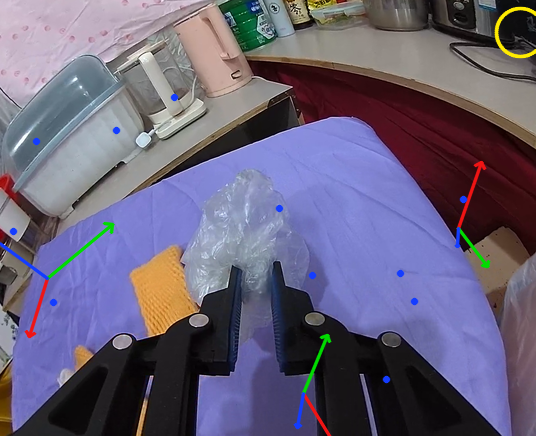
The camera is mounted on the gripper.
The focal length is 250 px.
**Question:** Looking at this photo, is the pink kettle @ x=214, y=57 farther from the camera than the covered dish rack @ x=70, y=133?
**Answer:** yes

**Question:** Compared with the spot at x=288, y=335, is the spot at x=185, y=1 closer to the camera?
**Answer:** no

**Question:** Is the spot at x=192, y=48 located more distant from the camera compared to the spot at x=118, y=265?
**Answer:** yes

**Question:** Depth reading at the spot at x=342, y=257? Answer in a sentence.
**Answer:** The spot at x=342, y=257 has a depth from the camera of 0.197 m.

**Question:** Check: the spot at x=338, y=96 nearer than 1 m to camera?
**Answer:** yes

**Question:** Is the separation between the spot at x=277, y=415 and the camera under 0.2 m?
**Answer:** yes

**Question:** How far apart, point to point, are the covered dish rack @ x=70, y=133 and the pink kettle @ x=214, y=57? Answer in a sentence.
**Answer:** From the covered dish rack @ x=70, y=133 to the pink kettle @ x=214, y=57 it is 0.397 m.

